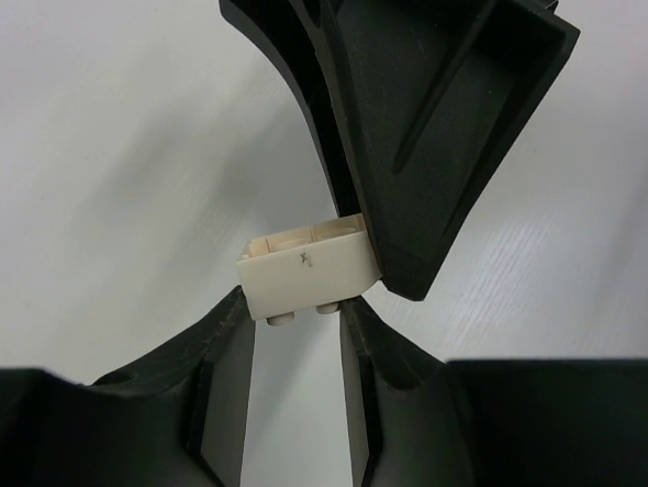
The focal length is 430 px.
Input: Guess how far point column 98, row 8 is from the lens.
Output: approximately 31.0 cm
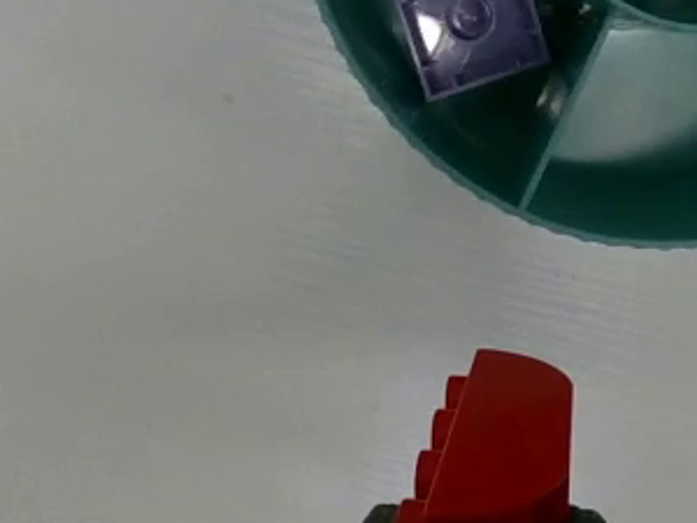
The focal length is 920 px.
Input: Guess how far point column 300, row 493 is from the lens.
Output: approximately 31.9 cm
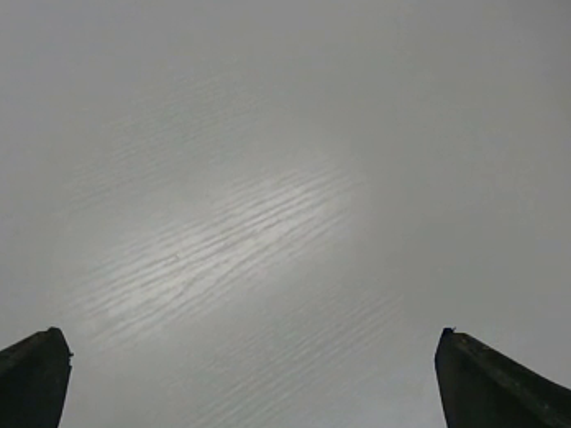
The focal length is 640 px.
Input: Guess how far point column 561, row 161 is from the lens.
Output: approximately 52.0 cm
